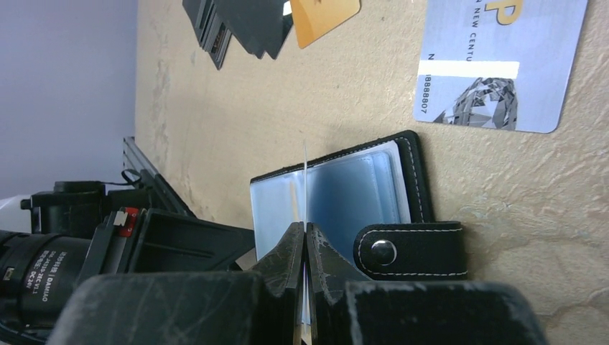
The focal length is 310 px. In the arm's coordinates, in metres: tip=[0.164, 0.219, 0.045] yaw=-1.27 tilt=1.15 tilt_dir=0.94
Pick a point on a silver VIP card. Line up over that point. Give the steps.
Silver VIP card: at (498, 53)
Where the gripper would land: (343, 227)
Error right in the picture ≈ 0.072 m
Error up in the picture ≈ 0.071 m
Picture right, in the arm's axes = (cos(yaw), sin(yaw)) = (cos(-1.27), sin(-1.27)) = (0.296, -0.955)
Picture up, in the arm's axes = (-sin(yaw), cos(yaw)) = (0.955, 0.296)
Move = error right × picture right + error up × picture up = 0.072 × (0.296, -0.955) + 0.071 × (0.955, 0.296) = (0.089, -0.048) m
New position = tip + move = (0.164, 0.219) + (0.089, -0.048) = (0.253, 0.171) m
Distance to move = √(0.089² + (-0.048)²) = 0.101 m
Lined up already (within 0.02 m)? 0.101 ≥ 0.02, so no
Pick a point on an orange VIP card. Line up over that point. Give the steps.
Orange VIP card: at (318, 14)
Where the gripper would land: (343, 227)
Error right in the picture ≈ -0.025 m
Error up in the picture ≈ 0.123 m
Picture right, in the arm's axes = (cos(yaw), sin(yaw)) = (cos(-1.27), sin(-1.27)) = (0.296, -0.955)
Picture up, in the arm's axes = (-sin(yaw), cos(yaw)) = (0.955, 0.296)
Move = error right × picture right + error up × picture up = -0.025 × (0.296, -0.955) + 0.123 × (0.955, 0.296) = (0.110, 0.060) m
New position = tip + move = (0.164, 0.219) + (0.110, 0.060) = (0.274, 0.279) m
Distance to move = √(0.110² + 0.060²) = 0.125 m
Lined up already (within 0.02 m)? 0.125 ≥ 0.02, so no
